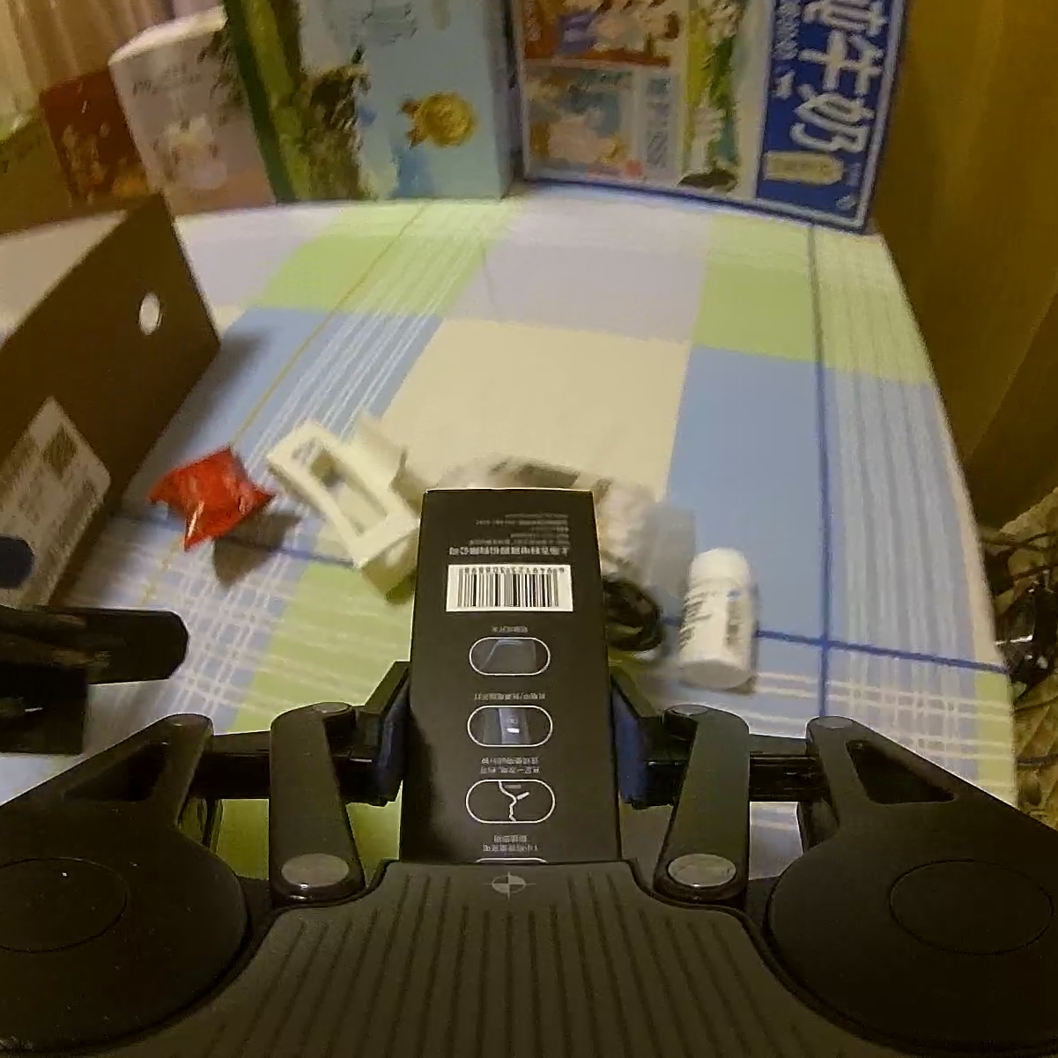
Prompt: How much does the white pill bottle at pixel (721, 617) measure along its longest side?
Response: close to 2.1 inches

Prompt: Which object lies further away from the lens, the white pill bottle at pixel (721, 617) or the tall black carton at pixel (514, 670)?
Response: Probably the white pill bottle.

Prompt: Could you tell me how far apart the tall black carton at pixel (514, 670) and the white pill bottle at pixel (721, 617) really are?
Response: Close to 5.1 inches.

